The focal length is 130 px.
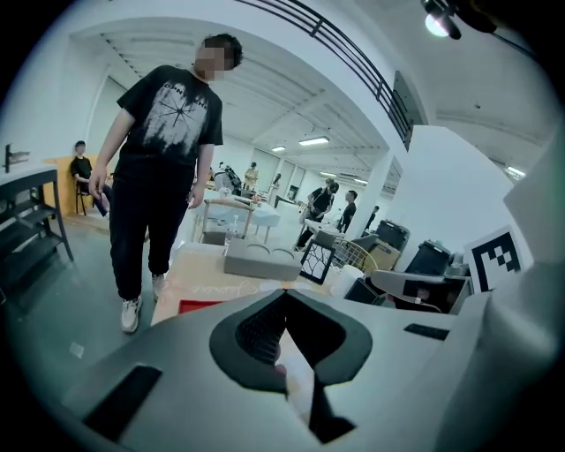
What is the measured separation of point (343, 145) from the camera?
126.36 inches

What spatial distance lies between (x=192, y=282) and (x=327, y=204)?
8.085 ft

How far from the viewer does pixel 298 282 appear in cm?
43.3

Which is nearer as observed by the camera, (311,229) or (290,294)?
(290,294)

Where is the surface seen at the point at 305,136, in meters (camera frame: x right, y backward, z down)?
(0.629, -3.522, -2.664)

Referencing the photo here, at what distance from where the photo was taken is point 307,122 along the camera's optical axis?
2.624m

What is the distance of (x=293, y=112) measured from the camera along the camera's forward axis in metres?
2.243

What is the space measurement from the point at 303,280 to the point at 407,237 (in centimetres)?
251.4

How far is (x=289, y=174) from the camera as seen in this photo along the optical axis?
16.736 feet

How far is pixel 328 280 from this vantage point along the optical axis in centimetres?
50.1

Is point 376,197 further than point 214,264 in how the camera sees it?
Yes

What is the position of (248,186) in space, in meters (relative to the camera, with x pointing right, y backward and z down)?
(-0.992, -3.600, -1.094)

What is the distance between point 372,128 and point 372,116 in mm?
206

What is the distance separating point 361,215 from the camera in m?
2.346

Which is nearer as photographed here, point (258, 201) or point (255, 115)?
point (258, 201)

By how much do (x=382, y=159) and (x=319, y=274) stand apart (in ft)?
9.208

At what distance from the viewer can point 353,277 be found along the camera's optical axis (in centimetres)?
36.7
